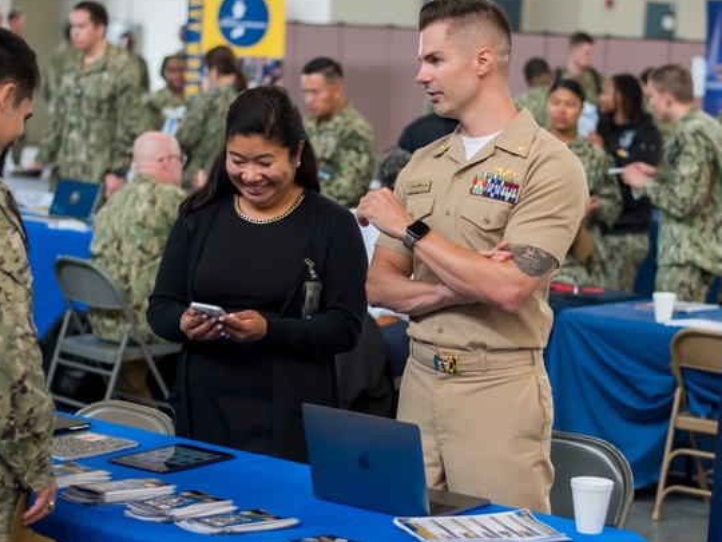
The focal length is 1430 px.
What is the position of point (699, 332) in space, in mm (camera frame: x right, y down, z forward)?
(1198, 218, 5008)

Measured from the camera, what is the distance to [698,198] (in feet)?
22.2

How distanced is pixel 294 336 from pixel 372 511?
677 mm

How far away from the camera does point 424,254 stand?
9.45 feet

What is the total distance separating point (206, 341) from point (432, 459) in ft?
2.07

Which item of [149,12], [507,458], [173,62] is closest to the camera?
[507,458]

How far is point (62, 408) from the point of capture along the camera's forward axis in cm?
612

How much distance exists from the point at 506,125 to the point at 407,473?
861mm

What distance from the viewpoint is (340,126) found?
739 centimetres

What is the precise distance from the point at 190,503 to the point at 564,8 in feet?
41.1

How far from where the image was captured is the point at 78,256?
22.6 ft

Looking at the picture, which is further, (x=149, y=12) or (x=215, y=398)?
(x=149, y=12)

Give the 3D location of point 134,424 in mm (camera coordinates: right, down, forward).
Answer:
(-564, 383, 3633)

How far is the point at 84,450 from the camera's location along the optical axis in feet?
10.0

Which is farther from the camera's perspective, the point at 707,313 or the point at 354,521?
the point at 707,313

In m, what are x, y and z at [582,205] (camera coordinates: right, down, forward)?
(0.46, -0.14, 2.98)

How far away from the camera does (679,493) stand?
5731 millimetres

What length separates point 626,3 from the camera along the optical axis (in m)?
14.9

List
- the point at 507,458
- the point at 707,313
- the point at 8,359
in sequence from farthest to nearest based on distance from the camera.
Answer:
1. the point at 707,313
2. the point at 507,458
3. the point at 8,359

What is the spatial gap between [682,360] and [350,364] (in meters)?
1.29

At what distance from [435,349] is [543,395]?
25 cm

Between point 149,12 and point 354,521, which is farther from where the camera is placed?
point 149,12

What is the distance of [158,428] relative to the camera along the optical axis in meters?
3.53
